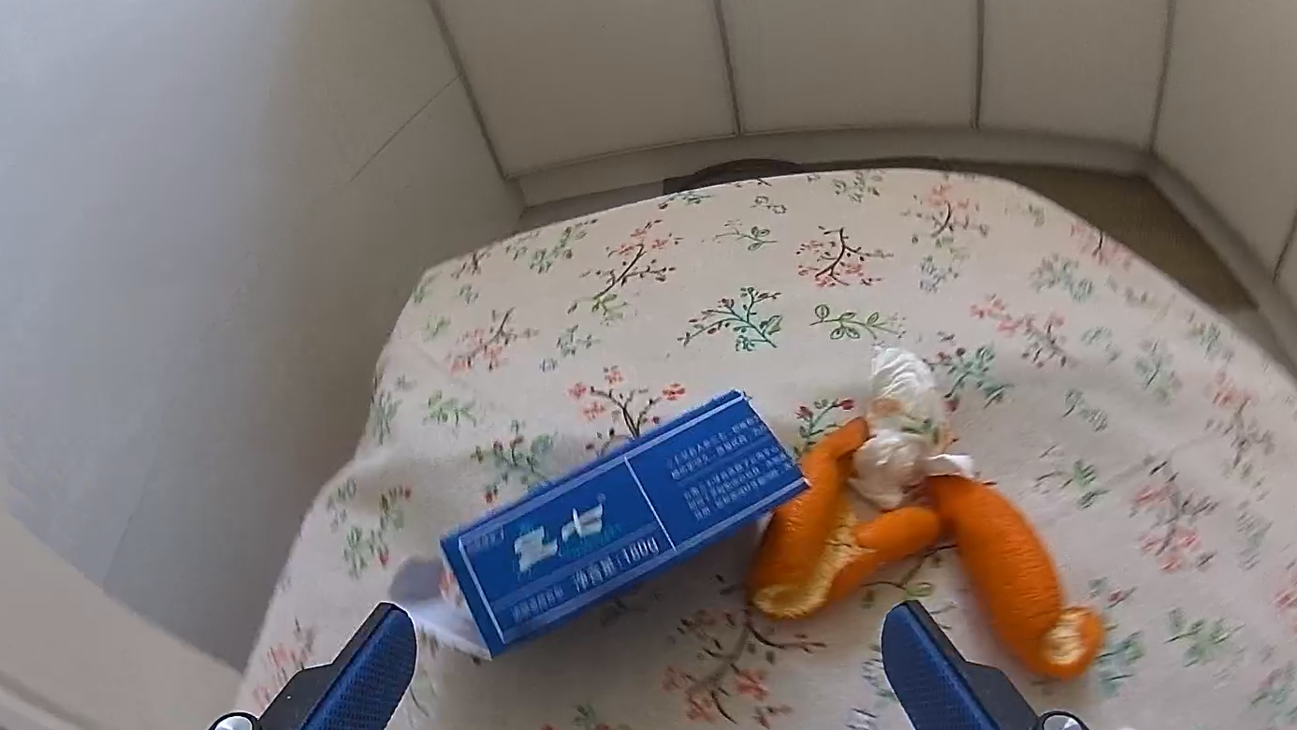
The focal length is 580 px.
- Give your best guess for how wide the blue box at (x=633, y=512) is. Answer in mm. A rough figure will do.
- 38 millimetres
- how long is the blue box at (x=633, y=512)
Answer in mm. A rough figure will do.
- 107 millimetres
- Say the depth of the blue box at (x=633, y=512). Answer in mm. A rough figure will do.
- 171 millimetres
